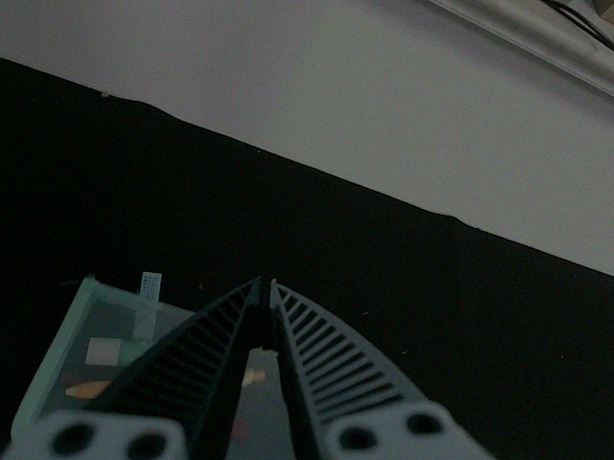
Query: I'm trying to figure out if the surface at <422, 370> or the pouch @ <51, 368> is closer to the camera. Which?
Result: The pouch @ <51, 368>.
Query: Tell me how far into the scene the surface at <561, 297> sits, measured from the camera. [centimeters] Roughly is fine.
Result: 57 cm.
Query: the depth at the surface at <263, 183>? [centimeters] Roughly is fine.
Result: 47 cm.
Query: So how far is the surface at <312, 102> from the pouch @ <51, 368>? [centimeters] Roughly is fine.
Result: 35 cm.
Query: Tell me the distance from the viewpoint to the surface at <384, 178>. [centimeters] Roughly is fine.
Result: 58 cm.
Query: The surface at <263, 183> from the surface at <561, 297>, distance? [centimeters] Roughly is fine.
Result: 42 cm.
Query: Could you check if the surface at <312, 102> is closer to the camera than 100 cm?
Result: Yes.
